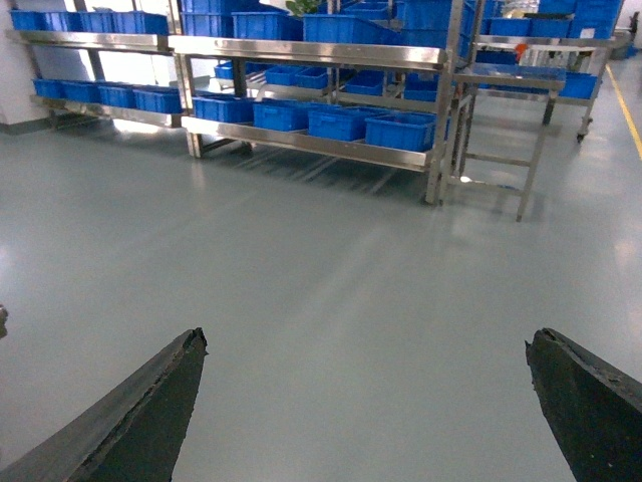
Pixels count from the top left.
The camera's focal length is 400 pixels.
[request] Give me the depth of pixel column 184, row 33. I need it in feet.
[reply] ~9.2 ft
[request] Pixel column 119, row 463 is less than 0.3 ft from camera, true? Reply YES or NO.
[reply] YES
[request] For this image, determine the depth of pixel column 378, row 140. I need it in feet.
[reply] ~7.8 ft
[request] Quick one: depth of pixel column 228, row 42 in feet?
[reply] ~8.4 ft
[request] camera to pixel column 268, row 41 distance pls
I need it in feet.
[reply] ~7.9 ft
